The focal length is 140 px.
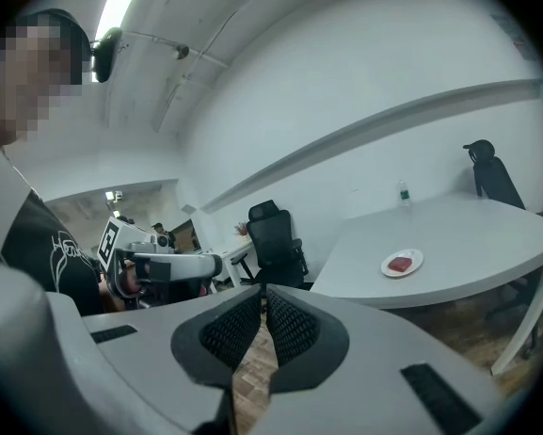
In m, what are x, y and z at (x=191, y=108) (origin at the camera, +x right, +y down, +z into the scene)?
(-1.330, -1.838, 1.835)

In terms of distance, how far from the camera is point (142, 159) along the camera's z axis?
1688 mm

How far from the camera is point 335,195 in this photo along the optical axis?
4.043ft

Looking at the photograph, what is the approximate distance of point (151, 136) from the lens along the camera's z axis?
5.968ft

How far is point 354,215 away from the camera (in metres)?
1.175

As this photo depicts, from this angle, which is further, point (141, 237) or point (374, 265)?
point (374, 265)

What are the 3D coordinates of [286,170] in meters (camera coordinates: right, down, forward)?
(0.159, -0.487, 1.438)

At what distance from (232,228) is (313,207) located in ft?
4.285

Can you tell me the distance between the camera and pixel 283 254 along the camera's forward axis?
149.4cm

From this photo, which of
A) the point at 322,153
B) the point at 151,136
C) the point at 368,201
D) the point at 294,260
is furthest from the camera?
the point at 151,136

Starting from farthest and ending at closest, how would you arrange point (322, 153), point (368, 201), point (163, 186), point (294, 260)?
1. point (163, 186)
2. point (294, 260)
3. point (322, 153)
4. point (368, 201)

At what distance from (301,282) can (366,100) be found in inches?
59.69

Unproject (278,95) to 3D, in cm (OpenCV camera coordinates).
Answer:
(7.3, -117.5, 111.9)

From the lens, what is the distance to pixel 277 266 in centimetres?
149.3

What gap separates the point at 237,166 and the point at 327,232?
1246 mm

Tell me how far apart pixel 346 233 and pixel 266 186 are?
3.407 ft

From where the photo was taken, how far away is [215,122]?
5.426 feet

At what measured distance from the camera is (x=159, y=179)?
74.73 inches

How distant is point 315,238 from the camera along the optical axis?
1443 millimetres

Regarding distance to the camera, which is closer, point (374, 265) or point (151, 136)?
point (374, 265)

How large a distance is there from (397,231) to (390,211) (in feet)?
1.473

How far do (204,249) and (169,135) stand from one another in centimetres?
232.7

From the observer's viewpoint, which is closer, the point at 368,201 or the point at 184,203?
the point at 368,201
